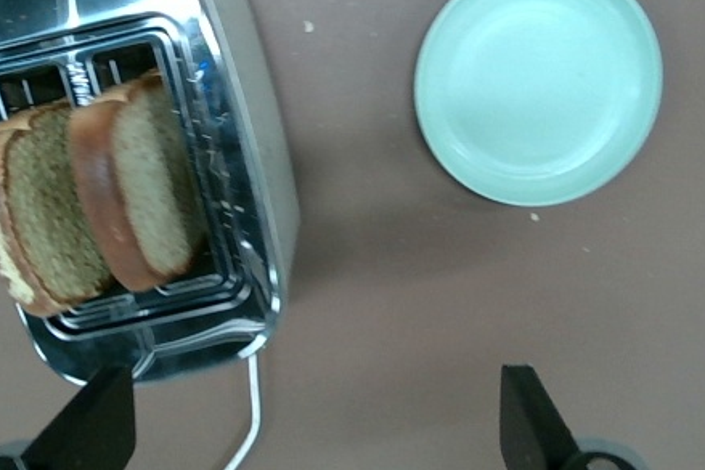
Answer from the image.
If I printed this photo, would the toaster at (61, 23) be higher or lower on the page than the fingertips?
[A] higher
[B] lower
A
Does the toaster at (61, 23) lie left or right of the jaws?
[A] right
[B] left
B
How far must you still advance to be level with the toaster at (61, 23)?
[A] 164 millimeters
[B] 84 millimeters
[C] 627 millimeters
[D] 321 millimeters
A
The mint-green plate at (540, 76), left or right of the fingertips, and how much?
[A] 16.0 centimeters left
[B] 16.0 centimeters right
B
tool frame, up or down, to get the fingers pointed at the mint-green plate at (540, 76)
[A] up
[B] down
A
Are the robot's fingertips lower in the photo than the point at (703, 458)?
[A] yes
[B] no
B
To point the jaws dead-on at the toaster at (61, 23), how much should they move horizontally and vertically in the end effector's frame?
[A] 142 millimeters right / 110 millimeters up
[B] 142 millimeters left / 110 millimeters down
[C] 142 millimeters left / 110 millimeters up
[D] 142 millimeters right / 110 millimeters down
C
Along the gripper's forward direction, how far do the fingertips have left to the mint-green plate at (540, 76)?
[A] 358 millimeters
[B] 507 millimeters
A
